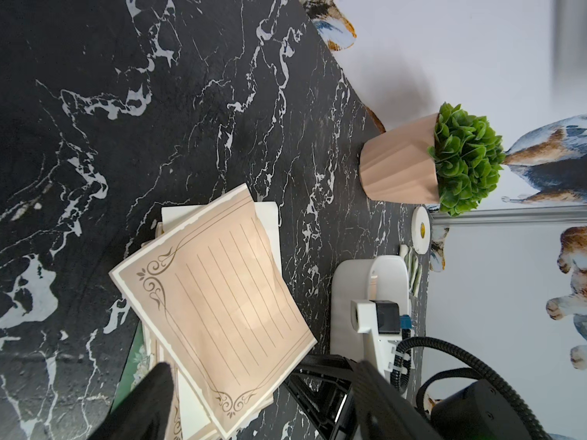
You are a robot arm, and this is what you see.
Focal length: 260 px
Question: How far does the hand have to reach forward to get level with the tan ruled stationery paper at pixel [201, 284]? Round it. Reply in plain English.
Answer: Around 11 cm to go.

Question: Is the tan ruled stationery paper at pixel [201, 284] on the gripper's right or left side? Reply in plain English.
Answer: Left.

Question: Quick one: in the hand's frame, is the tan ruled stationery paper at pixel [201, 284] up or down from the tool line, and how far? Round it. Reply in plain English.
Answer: Move 5 cm down.

